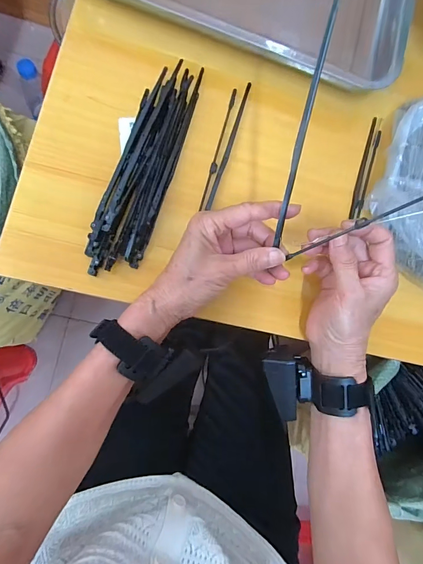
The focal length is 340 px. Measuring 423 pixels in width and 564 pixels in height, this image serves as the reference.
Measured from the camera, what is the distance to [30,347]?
2.414 feet

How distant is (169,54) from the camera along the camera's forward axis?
351 millimetres

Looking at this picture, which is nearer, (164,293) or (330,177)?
(164,293)

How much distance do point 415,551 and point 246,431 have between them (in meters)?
0.377

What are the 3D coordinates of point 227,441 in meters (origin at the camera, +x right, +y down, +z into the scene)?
(0.022, 0.220, 0.457)

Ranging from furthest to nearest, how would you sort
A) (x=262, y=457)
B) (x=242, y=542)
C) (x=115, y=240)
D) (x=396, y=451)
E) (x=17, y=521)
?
(x=396, y=451) > (x=262, y=457) > (x=242, y=542) > (x=115, y=240) > (x=17, y=521)

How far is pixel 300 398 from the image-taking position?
31.5 centimetres

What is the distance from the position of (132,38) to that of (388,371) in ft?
1.728

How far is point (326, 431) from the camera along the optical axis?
29.9 centimetres

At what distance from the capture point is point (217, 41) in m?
0.364

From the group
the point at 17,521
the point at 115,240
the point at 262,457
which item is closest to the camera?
the point at 17,521

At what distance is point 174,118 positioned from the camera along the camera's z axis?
13.42 inches

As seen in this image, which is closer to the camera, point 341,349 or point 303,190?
point 341,349

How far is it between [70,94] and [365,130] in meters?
0.311

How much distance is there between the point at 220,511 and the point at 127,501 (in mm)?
103

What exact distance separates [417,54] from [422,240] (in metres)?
0.250

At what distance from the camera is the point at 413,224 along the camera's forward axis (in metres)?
0.314

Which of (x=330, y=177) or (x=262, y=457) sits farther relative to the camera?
(x=262, y=457)

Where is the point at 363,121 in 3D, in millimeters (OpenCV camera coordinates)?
(171, -180, 379)

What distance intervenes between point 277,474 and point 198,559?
158mm

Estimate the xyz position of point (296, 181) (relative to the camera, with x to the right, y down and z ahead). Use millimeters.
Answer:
(92, -107, 363)

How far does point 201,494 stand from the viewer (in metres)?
0.376

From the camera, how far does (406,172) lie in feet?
1.121
